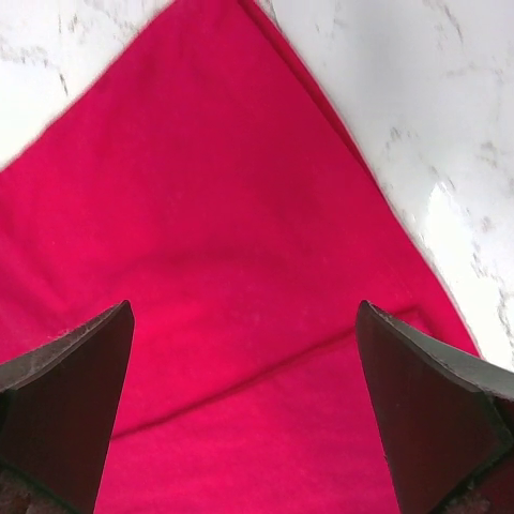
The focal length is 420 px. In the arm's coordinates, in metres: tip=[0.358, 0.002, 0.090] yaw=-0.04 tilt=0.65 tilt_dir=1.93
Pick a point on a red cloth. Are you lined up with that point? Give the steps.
Red cloth: at (201, 192)
Spot straight below the gripper: (285, 259)
Error right in the image ~ -0.045 m
Error up in the image ~ 0.034 m
Image right, in the arm's axes = (cos(yaw), sin(yaw)) = (cos(-0.04), sin(-0.04)) = (0.999, -0.040)
Image up, in the arm's axes = (-sin(yaw), cos(yaw)) = (0.040, 0.999)
Move = error right * image right + error up * image up = -0.045 * (0.999, -0.040) + 0.034 * (0.040, 0.999) = (-0.044, 0.036) m
New position = tip + move = (0.358, 0.002) + (-0.044, 0.036) = (0.314, 0.038) m
Distance to move = sqrt((-0.044)**2 + 0.036**2) = 0.057 m
Lined up (within 0.02 m)? 0.057 >= 0.02, so no
